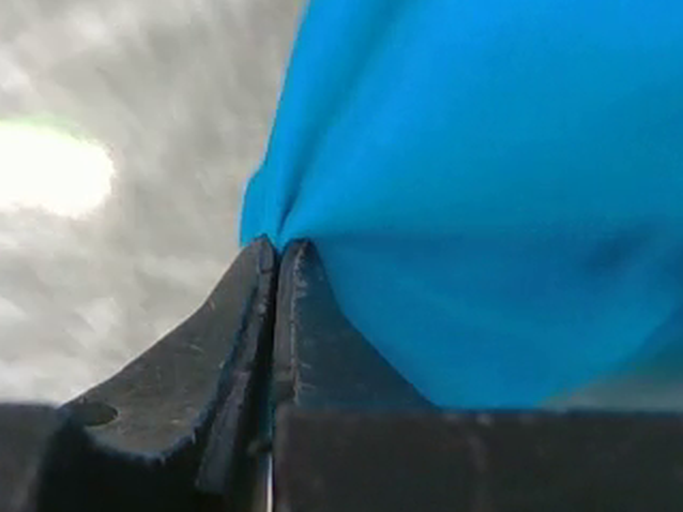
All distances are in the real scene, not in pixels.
Prompt: Measure the spot at (165, 159) to the spot at (228, 217), straight line.
Response: 1.4 in

Prompt: how far away is the spot at (116, 337) from the spot at (90, 262)
Response: 1.3 in

Prompt: How far is the spot at (16, 206) from the spot at (210, 41)?
Response: 4.1 in

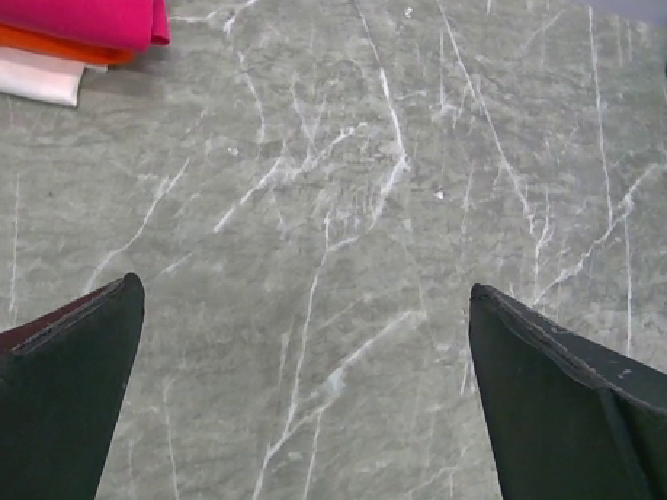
Prompt: Measure the spot at (502, 211) to the spot at (544, 186), straight line.
Response: 2.6 in

Prompt: how far away is the spot at (227, 13) from the spot at (377, 151)
Response: 6.6 in

Prompt: How far is the spot at (96, 179) from the spot at (127, 80)?
Response: 3.3 in

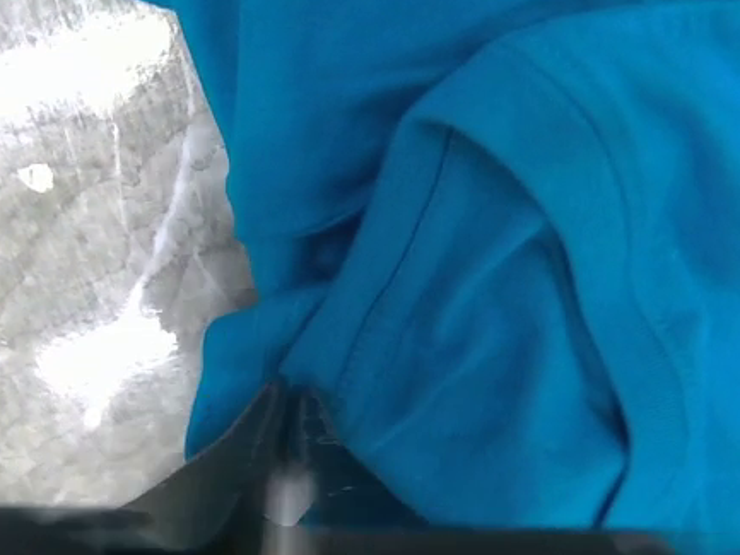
Prompt: Measure the teal cloth at (593, 163) to the spot at (487, 110), straight line.
Response: 1.2 in

Prompt: how far away is the spot at (36, 554) from the spot at (212, 200)
Response: 5.2 in

Prompt: How far is the spot at (489, 361) from the spot at (226, 26)?
Response: 3.9 in

